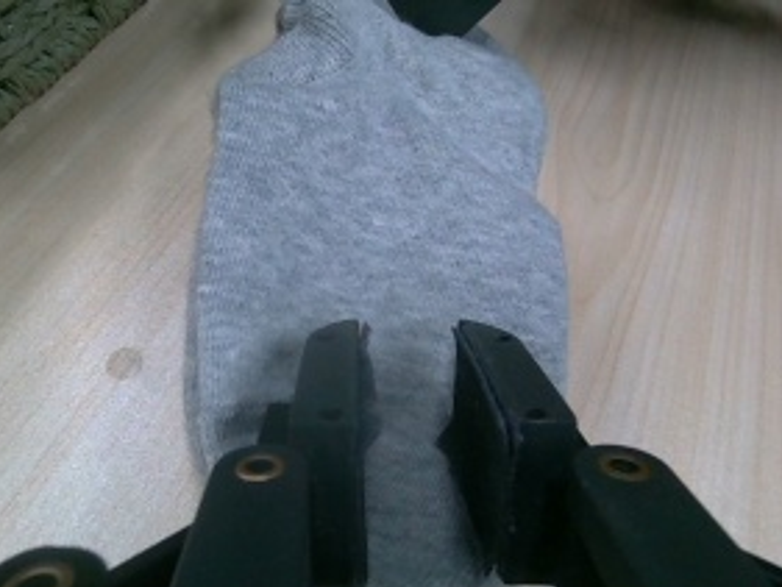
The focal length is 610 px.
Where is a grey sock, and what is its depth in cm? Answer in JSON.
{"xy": [377, 223], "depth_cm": 11.5}
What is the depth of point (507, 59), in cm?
16.6
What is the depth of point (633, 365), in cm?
13.8
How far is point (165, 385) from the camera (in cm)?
10.6
